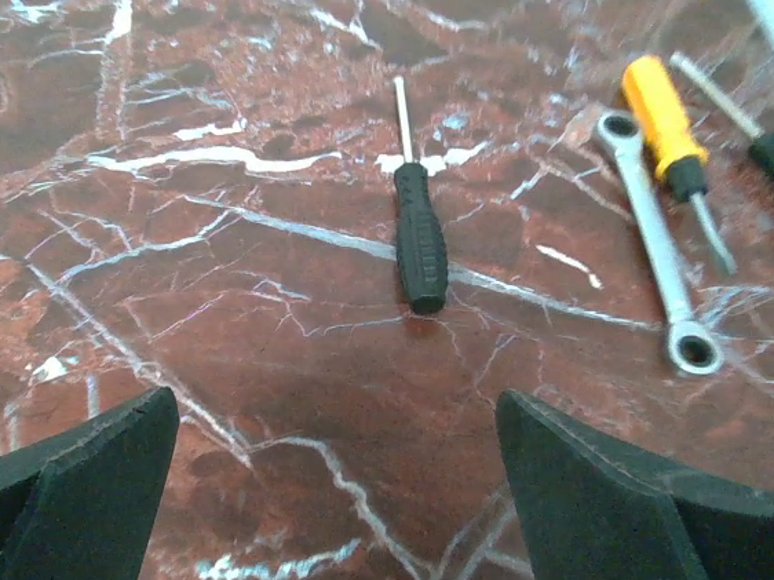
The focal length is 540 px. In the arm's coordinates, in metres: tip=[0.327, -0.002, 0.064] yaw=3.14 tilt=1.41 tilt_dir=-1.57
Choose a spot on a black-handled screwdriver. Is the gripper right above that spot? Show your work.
Black-handled screwdriver: at (423, 265)
Spot straight below the gripper: (326, 459)
Error right in the picture ~ 0.039 m
Error up in the picture ~ 0.072 m
Picture right, in the arm's axes = (cos(yaw), sin(yaw)) = (cos(3.14), sin(3.14)) = (-1.000, 0.002)
Picture up, in the arm's axes = (-sin(yaw), cos(yaw)) = (-0.002, -1.000)
Move = error right * picture right + error up * picture up = 0.039 * (-1.000, 0.002) + 0.072 * (-0.002, -1.000) = (-0.039, -0.072) m
Target = tip + move = (0.327, -0.002) + (-0.039, -0.072) = (0.288, -0.074) m
Distance to move = sqrt((-0.039)**2 + (-0.072)**2) = 0.082 m
Lined up (within 0.02 m)? 0.082 >= 0.02, so no
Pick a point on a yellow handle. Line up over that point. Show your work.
Yellow handle: at (653, 97)
Spot straight below the gripper: (326, 459)
Error right in the picture ~ 0.157 m
Error up in the picture ~ 0.168 m
Picture right, in the arm's axes = (cos(yaw), sin(yaw)) = (cos(3.14), sin(3.14)) = (-1.000, 0.002)
Picture up, in the arm's axes = (-sin(yaw), cos(yaw)) = (-0.002, -1.000)
Move = error right * picture right + error up * picture up = 0.157 * (-1.000, 0.002) + 0.168 * (-0.002, -1.000) = (-0.157, -0.168) m
Target = tip + move = (0.327, -0.002) + (-0.157, -0.168) = (0.170, -0.170) m
Distance to move = sqrt((-0.157)**2 + (-0.168)**2) = 0.230 m
Lined up already (within 0.02 m)? 0.230 >= 0.02, so no
